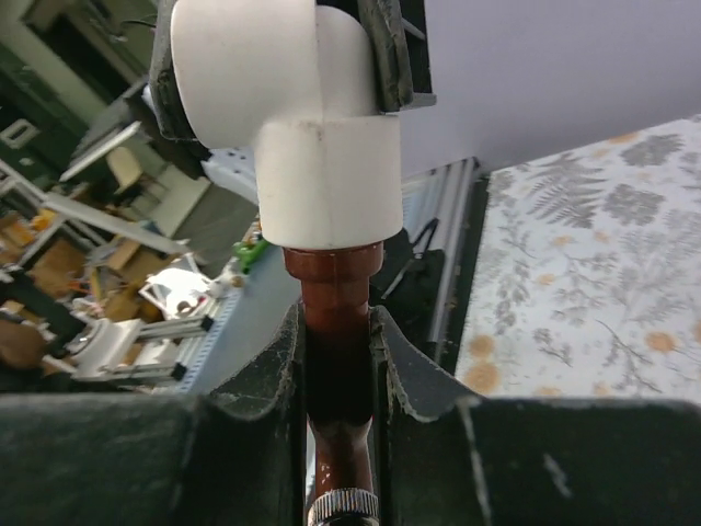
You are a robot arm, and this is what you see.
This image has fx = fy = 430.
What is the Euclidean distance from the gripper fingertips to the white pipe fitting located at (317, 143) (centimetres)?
Approximately 7.1 cm.
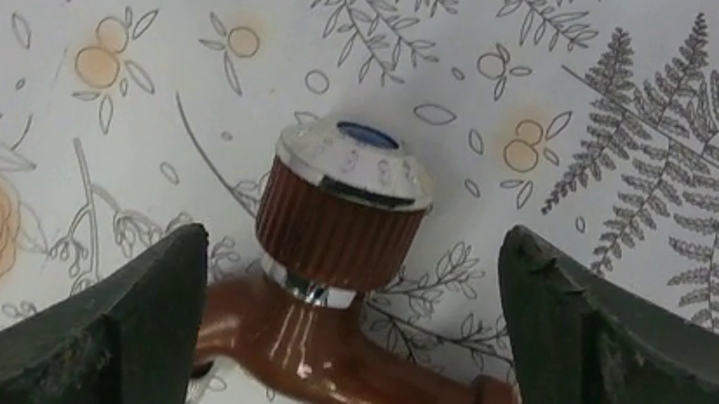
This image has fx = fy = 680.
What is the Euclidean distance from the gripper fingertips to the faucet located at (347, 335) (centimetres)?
Approximately 2.9 cm.
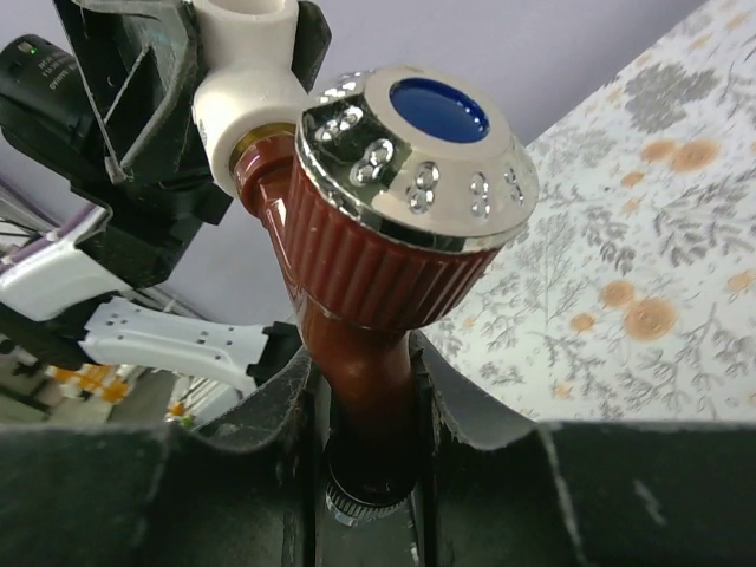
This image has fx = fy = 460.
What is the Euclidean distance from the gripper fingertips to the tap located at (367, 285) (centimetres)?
Approximately 6.6 cm.
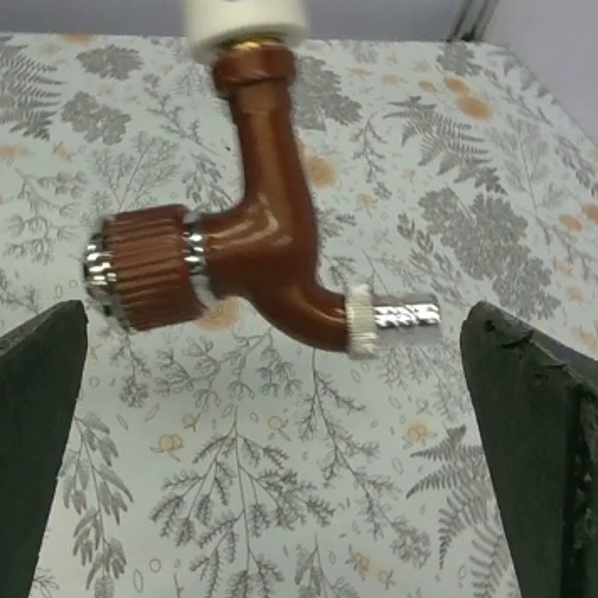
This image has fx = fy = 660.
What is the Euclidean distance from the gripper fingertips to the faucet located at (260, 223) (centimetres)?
Approximately 5.3 cm.
